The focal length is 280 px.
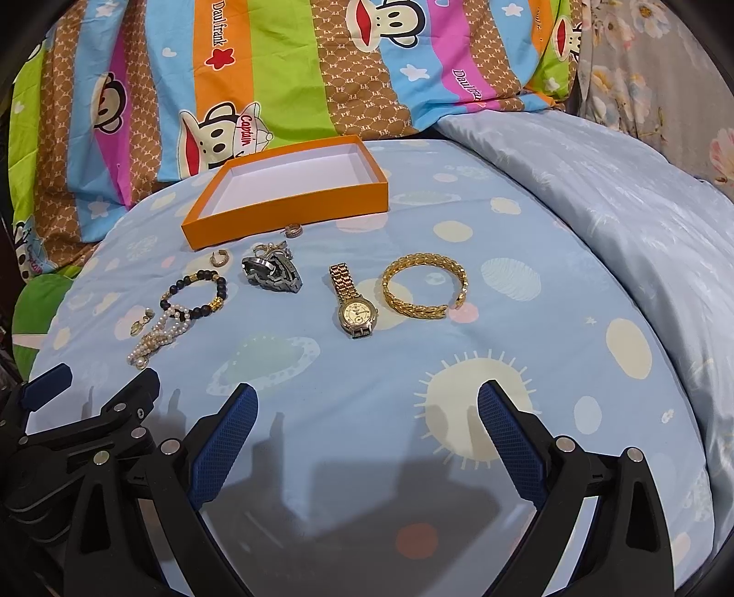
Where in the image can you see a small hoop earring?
(219, 258)

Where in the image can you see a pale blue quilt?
(620,207)

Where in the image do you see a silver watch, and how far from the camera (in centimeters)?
[273, 273], 20.2 centimeters

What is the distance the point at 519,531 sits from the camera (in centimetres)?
9.0

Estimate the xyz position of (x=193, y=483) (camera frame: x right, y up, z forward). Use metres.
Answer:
(-0.047, -0.047, 0.055)

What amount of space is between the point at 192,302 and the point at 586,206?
38.3cm

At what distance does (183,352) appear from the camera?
17.1 cm

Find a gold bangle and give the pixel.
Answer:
(425,287)

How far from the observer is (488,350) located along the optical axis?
15.8 centimetres

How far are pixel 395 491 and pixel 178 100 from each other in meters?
0.713

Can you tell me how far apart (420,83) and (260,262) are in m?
0.564

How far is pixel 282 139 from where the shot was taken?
1.572ft

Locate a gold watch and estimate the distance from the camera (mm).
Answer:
(356, 301), 178 mm

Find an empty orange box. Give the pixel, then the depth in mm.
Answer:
(285, 214), 247 mm

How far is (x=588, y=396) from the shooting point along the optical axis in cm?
12.8

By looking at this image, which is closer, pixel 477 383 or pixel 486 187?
pixel 477 383

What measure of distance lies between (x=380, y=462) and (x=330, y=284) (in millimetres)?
127

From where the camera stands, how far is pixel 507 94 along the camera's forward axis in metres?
0.497

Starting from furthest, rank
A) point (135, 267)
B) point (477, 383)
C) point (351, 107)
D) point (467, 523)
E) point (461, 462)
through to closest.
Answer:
point (351, 107) > point (135, 267) > point (477, 383) > point (461, 462) > point (467, 523)

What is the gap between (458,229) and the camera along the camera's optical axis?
24.0 centimetres

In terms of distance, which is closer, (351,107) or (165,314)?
(165,314)

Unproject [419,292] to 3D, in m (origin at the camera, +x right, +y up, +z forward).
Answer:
(0.035, 0.012, 0.192)

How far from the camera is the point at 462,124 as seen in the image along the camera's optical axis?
0.406 m
